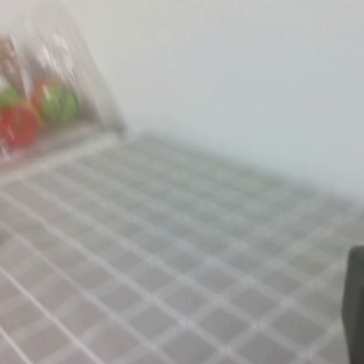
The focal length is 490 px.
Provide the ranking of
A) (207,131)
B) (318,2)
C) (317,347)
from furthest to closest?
(207,131) > (318,2) > (317,347)

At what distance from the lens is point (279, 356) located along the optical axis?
35.9 cm

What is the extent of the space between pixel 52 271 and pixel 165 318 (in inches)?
5.77

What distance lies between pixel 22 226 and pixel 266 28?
359 millimetres

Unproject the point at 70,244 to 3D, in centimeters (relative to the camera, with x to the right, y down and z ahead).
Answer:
(-12.1, 6.8, 54.3)

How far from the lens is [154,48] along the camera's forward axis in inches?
26.95

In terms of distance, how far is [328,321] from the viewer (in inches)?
15.01

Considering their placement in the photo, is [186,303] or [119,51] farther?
[119,51]

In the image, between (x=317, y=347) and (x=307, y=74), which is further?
(x=307, y=74)

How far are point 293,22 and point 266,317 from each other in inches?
11.57

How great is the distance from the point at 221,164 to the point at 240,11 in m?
0.20

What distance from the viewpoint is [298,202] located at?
55.3cm

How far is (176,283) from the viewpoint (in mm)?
450

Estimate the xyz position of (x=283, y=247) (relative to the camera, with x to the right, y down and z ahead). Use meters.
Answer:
(0.099, 0.064, 0.481)

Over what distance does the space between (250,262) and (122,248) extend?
139 millimetres

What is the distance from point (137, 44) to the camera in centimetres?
70.8

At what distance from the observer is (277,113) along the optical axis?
563 millimetres

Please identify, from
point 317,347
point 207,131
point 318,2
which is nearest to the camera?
point 317,347

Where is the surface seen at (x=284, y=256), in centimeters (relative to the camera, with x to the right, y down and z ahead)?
(9.8, 7.1, 46.6)

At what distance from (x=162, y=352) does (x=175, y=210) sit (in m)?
0.22

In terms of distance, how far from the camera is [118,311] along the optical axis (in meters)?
0.43

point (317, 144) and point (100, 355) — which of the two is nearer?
point (100, 355)

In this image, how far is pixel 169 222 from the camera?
0.56 m
